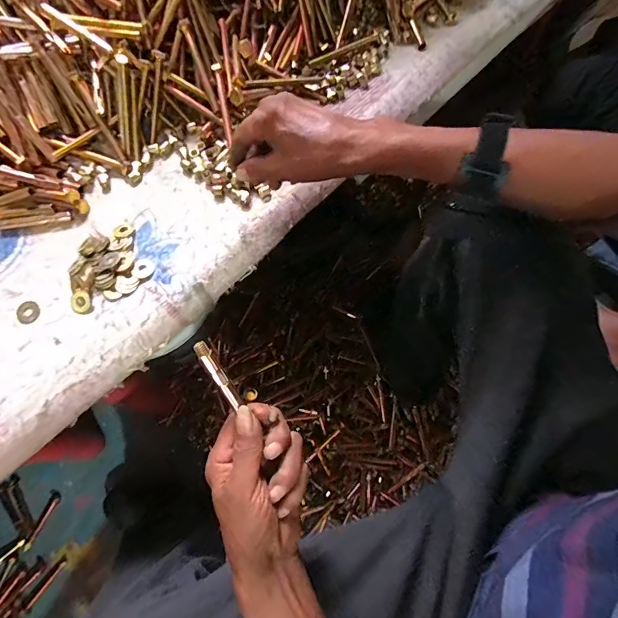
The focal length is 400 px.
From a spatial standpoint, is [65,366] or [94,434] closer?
[65,366]

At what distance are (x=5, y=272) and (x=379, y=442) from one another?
2.216 feet

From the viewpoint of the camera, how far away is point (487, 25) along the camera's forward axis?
0.526 m

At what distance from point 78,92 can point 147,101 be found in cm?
7.6

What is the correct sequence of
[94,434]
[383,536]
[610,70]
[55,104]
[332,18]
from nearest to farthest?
1. [383,536]
2. [55,104]
3. [332,18]
4. [610,70]
5. [94,434]

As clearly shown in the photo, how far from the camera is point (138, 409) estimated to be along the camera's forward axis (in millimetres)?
870

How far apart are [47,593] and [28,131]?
0.851 metres

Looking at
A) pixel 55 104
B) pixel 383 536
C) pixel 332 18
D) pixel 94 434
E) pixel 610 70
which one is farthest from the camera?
pixel 94 434

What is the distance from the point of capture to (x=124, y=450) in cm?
87.9

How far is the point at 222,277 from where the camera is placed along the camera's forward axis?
45.2 centimetres

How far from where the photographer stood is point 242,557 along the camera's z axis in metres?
0.300

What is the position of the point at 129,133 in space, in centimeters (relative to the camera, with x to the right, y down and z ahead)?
(-22.1, -21.6, 48.8)

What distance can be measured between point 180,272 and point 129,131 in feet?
0.645

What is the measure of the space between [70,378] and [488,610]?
0.457 meters

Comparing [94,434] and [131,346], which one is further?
[94,434]

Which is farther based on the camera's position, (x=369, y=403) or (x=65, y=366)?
(x=369, y=403)

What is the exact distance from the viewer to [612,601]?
0.827 feet

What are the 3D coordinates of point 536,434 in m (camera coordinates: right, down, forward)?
(0.228, 0.126, 0.397)

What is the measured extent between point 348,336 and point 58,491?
0.698 m

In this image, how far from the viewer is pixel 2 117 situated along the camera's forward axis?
46.4 cm

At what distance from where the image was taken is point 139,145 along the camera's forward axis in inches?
19.41

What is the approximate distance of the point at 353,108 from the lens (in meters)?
0.503

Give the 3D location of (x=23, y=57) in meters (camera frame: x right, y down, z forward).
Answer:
(-0.333, -0.293, 0.462)
